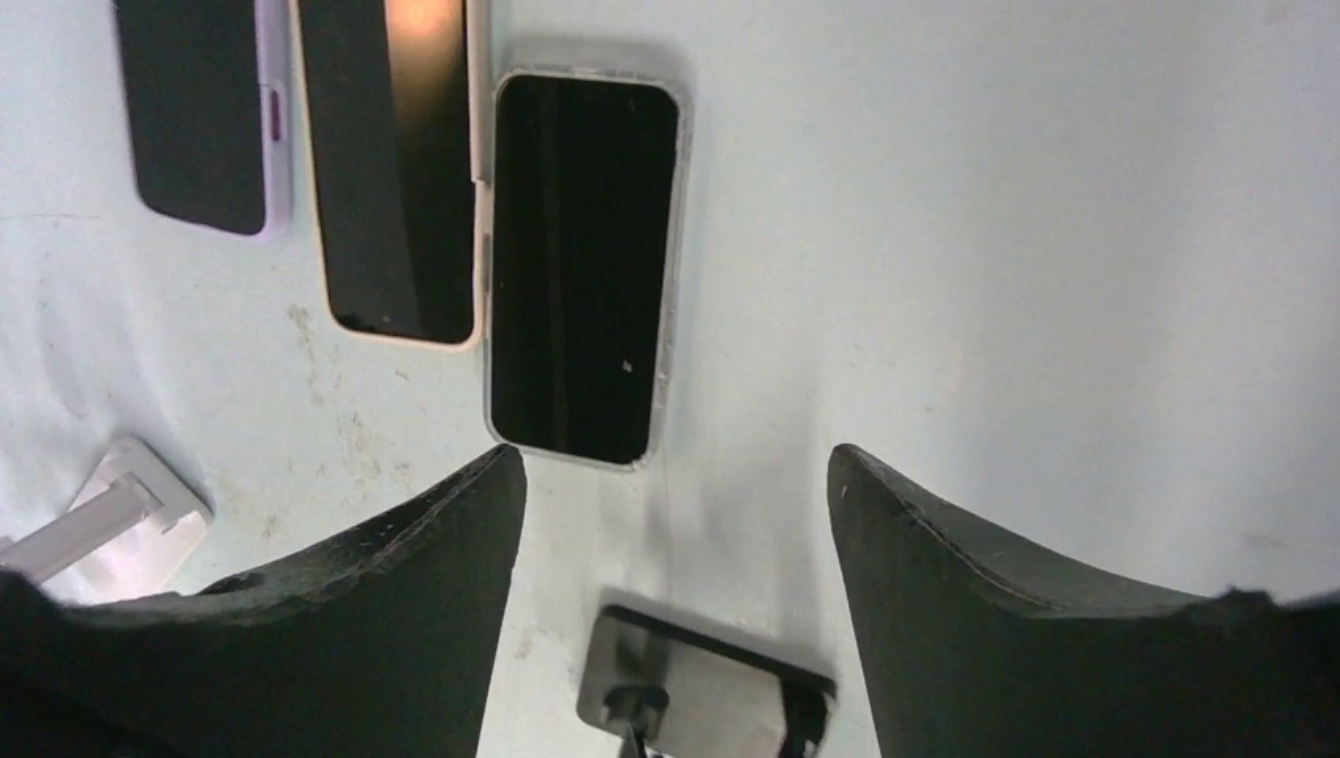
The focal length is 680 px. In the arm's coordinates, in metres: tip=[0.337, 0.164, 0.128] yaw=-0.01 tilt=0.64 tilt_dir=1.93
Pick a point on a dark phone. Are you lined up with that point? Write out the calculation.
Dark phone: pixel (383, 46)
Where the gripper would land if lowered vertically: (757, 338)
Offset right in the image ≈ -0.138 m
Offset up in the image ≈ 0.108 m
Image right, in the arm's axes = (cos(yaw), sin(yaw)) = (cos(-0.01), sin(-0.01)) = (1.000, -0.010)
Image up, in the arm's axes = (-sin(yaw), cos(yaw)) = (0.010, 1.000)
Move = offset right × image right + offset up × image up = -0.138 × (1.000, -0.010) + 0.108 × (0.010, 1.000) = (-0.137, 0.109) m
Target = tip + move = (0.337, 0.164) + (-0.137, 0.109) = (0.200, 0.273) m
Distance to move = √((-0.137)² + 0.109²) = 0.175 m
Lined up (within 0.02 m)? 0.175 ≥ 0.02, so no
